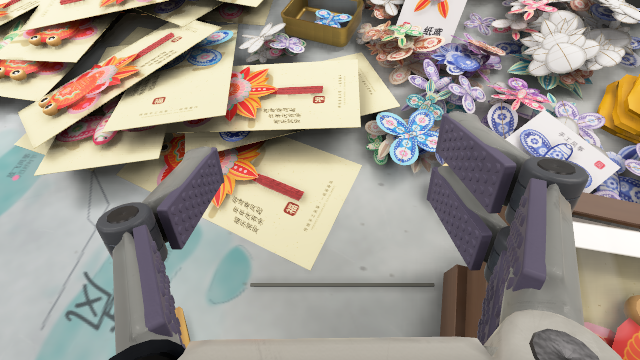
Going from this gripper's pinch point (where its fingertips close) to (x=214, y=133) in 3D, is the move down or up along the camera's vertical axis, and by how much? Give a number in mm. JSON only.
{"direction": "up", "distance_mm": 61}

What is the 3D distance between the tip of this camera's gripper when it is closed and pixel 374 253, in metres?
0.232

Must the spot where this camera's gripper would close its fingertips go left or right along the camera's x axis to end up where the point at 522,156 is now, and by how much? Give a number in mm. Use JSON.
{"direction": "right", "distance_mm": 58}

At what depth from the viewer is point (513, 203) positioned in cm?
8.7

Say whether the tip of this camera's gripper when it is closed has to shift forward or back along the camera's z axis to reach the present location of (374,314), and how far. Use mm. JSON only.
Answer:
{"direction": "forward", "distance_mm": 174}

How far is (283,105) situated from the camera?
410mm

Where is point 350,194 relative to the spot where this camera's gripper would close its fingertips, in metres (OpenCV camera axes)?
(0.036, 0.023, 0.244)

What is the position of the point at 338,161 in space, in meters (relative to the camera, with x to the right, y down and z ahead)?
(0.025, -0.025, 0.400)

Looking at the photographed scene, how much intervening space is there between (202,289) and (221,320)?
0.041 meters

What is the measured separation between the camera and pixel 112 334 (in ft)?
1.009

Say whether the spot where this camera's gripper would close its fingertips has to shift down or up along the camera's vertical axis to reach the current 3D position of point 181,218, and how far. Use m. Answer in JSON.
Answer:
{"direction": "down", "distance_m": 0.018}

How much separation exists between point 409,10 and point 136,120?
0.476 meters

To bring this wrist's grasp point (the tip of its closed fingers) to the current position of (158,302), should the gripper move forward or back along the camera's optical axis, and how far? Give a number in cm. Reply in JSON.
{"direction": "back", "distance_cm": 6.7}

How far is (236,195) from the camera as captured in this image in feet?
1.252

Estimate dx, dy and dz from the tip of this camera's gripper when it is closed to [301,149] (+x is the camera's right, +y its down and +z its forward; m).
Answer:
(-0.029, -0.039, 0.283)

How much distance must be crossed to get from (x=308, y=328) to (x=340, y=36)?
1.459ft

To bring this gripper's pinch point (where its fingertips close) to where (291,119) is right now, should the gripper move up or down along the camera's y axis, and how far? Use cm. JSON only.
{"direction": "up", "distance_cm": 7.6}

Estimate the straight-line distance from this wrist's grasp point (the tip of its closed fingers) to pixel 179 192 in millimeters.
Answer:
60

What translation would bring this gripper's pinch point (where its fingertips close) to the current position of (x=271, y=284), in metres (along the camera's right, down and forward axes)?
(-0.056, 0.119, 0.191)

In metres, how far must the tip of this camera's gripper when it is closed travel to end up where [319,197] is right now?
0.245
